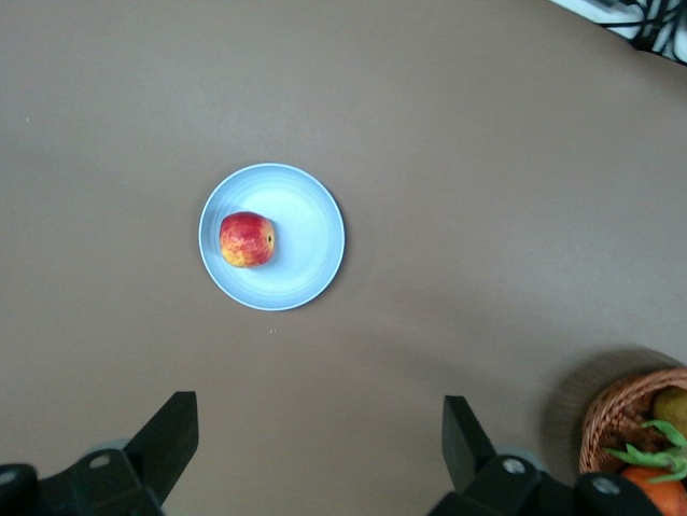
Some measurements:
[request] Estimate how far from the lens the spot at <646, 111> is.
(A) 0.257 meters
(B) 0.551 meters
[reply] B
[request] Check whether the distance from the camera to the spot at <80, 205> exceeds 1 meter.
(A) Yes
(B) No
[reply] B
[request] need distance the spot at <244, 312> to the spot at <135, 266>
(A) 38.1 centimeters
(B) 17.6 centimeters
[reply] B
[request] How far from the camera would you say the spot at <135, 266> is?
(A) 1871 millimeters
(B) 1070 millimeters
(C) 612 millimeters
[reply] C
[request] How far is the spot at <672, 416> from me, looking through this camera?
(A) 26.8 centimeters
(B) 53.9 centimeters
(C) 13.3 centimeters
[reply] B
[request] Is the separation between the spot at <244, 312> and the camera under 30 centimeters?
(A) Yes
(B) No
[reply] B
